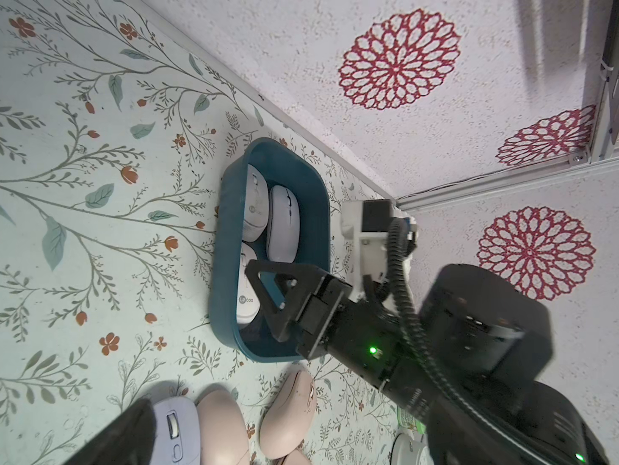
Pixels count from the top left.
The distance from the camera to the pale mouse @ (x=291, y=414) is 36.2cm.
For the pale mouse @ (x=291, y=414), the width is 5.7cm.
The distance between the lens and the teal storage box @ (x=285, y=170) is 40.7cm.
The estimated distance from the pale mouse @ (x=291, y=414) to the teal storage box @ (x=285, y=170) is 30.7cm.
